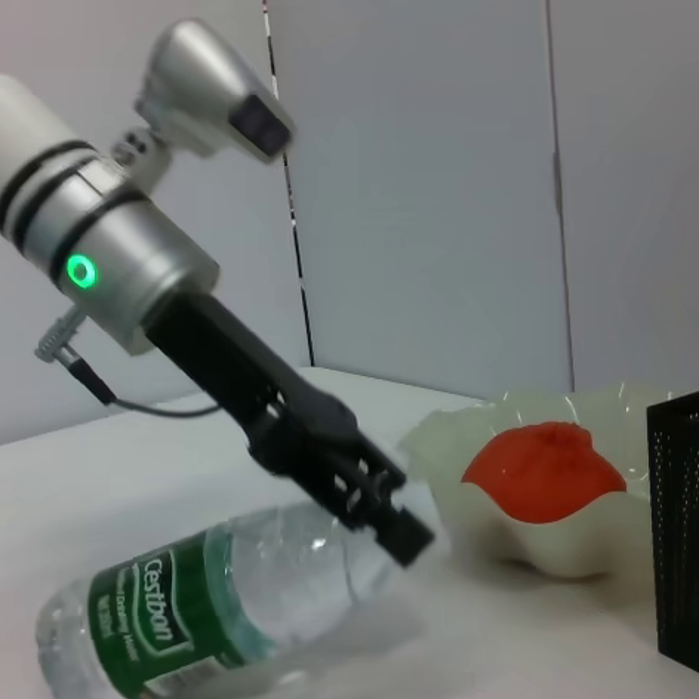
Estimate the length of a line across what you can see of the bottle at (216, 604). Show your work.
Actual span: about 15.5 cm
Opposite edges: (45, 677), (372, 539)
Apparent span = sqrt((372 - 45)^2 + (677 - 539)^2) = 355 px
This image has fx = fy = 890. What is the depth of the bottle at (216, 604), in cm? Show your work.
Distance = focal length * actual span / apparent span = 890 * 15.5 / 355 = 38.9 cm
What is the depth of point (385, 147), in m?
0.845
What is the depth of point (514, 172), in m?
0.716
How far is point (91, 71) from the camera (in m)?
0.872
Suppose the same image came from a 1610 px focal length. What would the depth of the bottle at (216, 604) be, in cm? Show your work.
Distance = focal length * actual span / apparent span = 1610 * 15.5 / 355 = 70.3 cm
